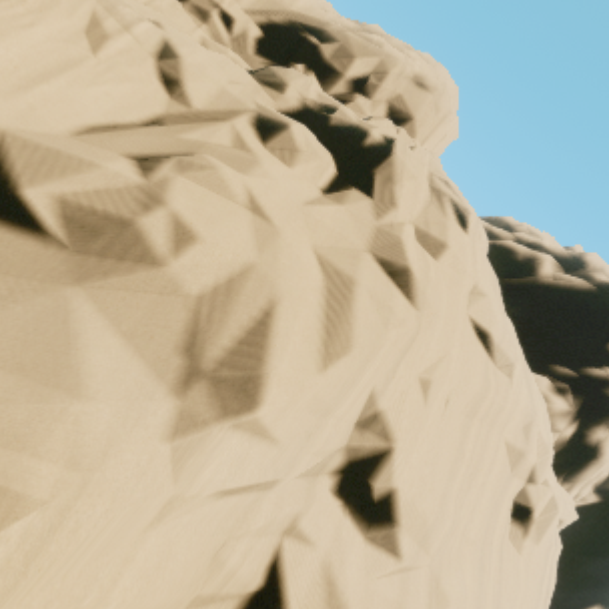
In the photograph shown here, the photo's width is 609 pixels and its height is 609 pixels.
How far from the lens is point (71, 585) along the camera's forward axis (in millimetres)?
5810

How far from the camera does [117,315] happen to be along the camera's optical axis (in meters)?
7.57

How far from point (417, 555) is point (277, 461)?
12.7ft

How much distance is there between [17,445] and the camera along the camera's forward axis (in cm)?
581

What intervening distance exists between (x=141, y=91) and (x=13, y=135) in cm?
356

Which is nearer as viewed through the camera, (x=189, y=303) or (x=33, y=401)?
(x=33, y=401)

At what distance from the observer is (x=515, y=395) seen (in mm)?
12990

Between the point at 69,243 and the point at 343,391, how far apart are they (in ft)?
11.9

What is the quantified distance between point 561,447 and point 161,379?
2488 cm

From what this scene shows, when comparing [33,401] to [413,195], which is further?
[413,195]

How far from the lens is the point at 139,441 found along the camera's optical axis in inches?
252

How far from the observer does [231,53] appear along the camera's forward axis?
19.5 metres

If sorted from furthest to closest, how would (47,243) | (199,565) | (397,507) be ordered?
(397,507) → (47,243) → (199,565)

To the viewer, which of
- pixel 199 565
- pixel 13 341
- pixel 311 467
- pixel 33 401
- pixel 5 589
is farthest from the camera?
pixel 311 467

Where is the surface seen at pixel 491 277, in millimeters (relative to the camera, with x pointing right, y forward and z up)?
(4314, 14501, 577)

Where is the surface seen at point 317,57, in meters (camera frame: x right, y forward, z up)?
(0.63, 21.34, 7.18)

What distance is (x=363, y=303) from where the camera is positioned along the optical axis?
30.9 feet

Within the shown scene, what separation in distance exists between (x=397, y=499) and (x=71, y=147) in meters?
6.65

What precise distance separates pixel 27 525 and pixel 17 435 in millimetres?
860

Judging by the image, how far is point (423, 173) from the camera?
15.3 metres

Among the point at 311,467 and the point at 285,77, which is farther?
the point at 285,77

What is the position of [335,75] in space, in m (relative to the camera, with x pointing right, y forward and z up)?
(1.15, 21.00, 6.62)

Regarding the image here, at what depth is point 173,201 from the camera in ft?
29.8
